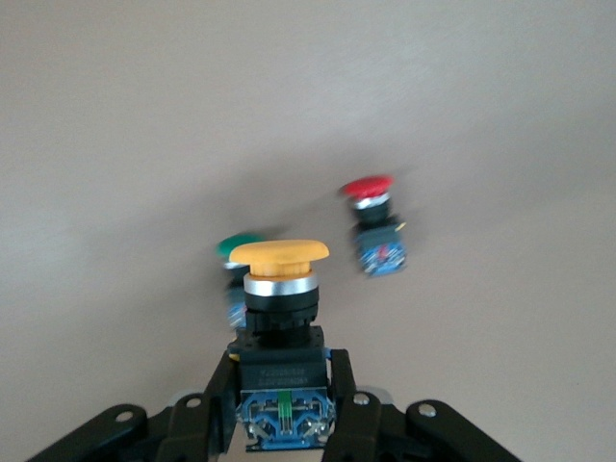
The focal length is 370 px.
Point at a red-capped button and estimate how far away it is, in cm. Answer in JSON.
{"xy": [369, 187], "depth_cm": 29.7}
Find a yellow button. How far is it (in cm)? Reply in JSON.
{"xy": [272, 259], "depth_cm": 14.3}
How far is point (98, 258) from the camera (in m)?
0.34
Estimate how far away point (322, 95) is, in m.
0.31
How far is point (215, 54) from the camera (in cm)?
30.1
